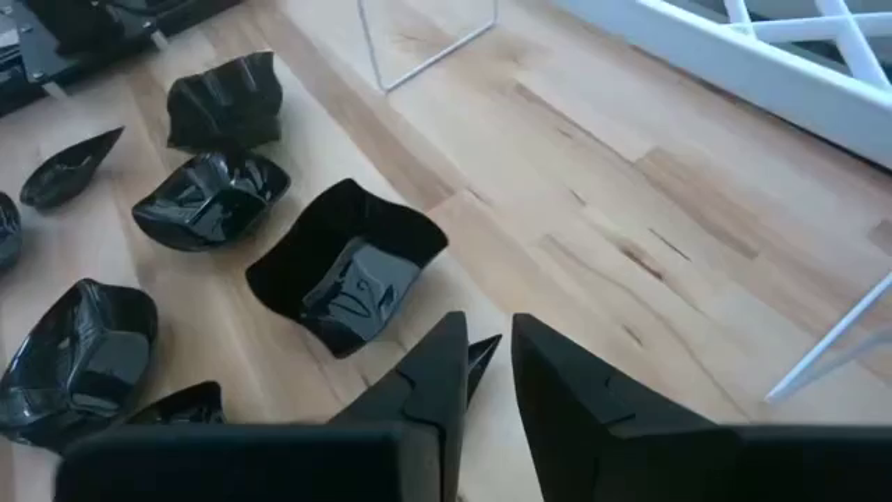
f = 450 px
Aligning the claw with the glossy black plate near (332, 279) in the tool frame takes 0.076 m left and 0.048 m down.
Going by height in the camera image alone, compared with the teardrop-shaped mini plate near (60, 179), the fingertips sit lower.
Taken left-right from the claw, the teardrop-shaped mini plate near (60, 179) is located 0.302 m left.
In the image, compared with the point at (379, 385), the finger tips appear higher.
